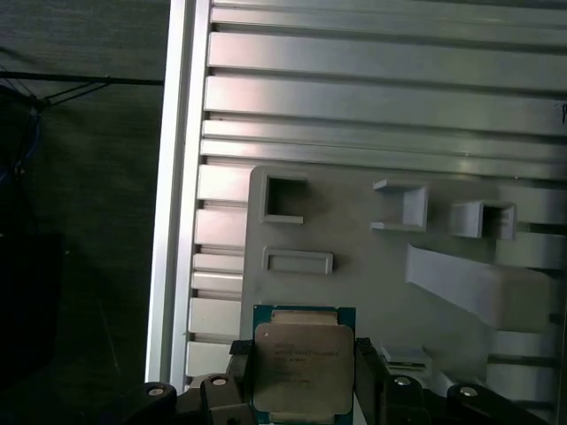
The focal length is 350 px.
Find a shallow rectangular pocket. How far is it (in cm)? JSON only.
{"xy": [298, 261], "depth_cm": 29.6}
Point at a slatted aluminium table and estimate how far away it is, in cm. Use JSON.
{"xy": [355, 97], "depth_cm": 31.2}
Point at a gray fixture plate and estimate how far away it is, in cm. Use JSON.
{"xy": [372, 274], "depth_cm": 30.5}
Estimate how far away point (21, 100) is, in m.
1.017
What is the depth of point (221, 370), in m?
0.314
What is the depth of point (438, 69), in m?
0.311
